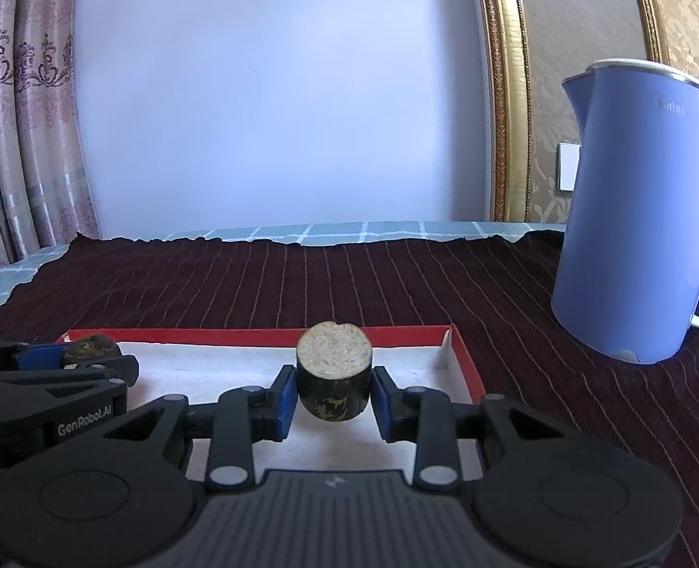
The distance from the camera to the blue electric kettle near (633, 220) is 19 centimetres.
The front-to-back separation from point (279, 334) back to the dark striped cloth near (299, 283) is 14 centimetres.
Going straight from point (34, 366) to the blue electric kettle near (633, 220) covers 39 centimetres.
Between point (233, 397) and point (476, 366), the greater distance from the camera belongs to point (476, 366).
